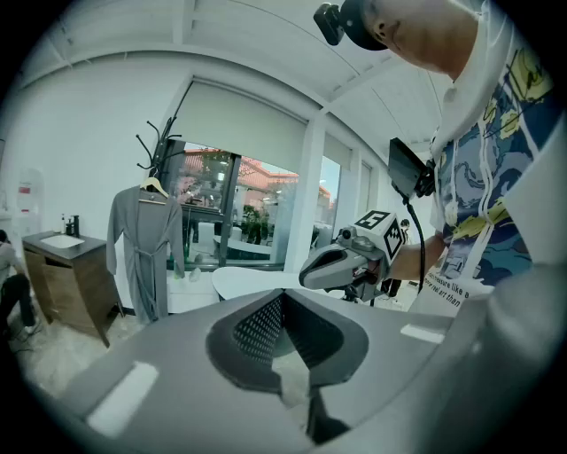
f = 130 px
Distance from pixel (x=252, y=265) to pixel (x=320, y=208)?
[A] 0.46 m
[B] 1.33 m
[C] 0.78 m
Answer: B
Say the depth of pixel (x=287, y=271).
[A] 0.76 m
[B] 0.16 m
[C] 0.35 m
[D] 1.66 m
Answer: D
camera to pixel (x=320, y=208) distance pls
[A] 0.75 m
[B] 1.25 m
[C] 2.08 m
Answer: C
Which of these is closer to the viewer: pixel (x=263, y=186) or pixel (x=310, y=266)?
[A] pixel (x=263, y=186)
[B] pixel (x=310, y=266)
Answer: B
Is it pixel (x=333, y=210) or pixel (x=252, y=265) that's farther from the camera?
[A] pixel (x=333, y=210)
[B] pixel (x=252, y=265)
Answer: A
